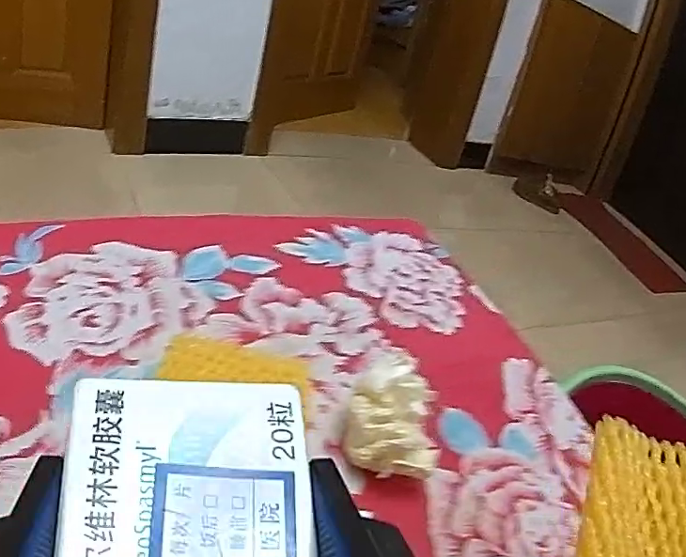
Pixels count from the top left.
From the camera's viewpoint, the closer of the point at (x=84, y=64) and the point at (x=631, y=163) is the point at (x=84, y=64).
In camera coordinates, the point at (x=534, y=181) has a depth of 2.5 metres.
The camera sees the point at (x=354, y=66) at a depth of 2.6 metres.
The z-distance from the camera to the point at (x=129, y=547) is 0.1 metres.
As far as I can tell, the point at (x=644, y=475) is 0.2 metres from the camera.
